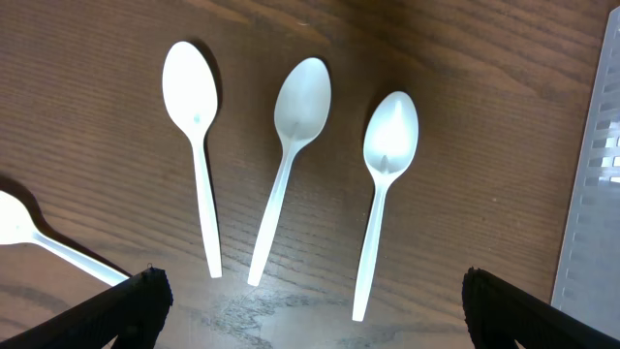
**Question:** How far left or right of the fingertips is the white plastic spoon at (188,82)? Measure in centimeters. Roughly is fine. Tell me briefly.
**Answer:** 9 cm left.

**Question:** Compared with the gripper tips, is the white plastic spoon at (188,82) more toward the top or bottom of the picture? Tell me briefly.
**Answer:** The white plastic spoon at (188,82) is closer to the top edge than the gripper tips.

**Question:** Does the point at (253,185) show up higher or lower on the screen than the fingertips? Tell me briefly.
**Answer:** In the 2D image, the point at (253,185) appears higher than the fingertips.

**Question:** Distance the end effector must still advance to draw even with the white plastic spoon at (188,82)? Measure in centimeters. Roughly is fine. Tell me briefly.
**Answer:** Close to 16 cm.

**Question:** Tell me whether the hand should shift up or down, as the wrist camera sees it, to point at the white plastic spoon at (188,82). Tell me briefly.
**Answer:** Up, in the camera frame.

